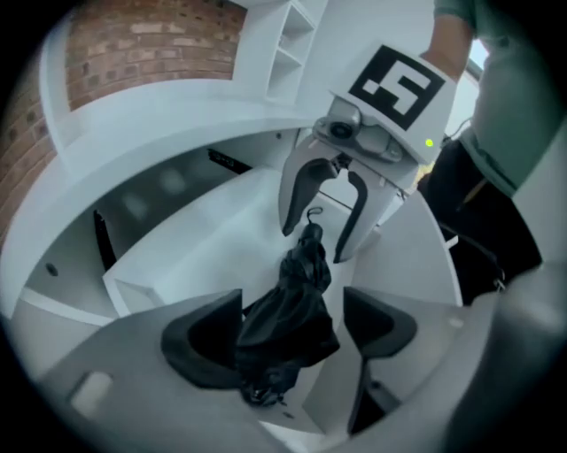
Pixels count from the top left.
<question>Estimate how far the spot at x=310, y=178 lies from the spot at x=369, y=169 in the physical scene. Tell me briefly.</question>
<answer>Roughly 6.5 centimeters in a straight line.</answer>
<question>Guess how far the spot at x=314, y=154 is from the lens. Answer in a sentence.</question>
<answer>The spot at x=314, y=154 sits about 13.0 centimeters away.</answer>
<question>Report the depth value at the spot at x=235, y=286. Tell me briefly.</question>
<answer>Depth: 20.9 centimeters.</answer>
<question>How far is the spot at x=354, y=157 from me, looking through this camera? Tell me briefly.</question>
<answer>Depth: 11.6 centimeters.</answer>
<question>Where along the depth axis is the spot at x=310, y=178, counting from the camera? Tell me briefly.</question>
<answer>About 15.1 centimeters from the camera.</answer>
